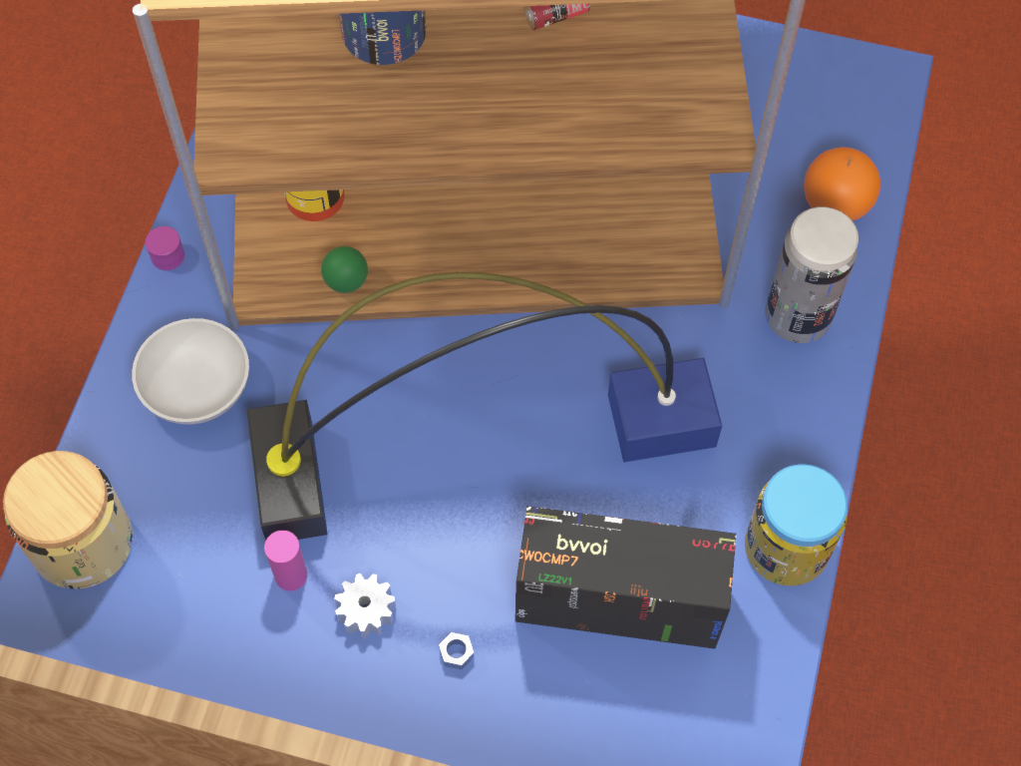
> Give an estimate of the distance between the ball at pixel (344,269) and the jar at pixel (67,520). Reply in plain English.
About 1.1 feet apart.
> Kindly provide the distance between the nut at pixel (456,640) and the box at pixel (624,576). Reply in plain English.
0.5 feet
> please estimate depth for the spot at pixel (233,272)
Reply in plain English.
It's 5.0 feet away.
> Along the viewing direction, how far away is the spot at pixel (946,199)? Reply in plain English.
About 8.3 feet.
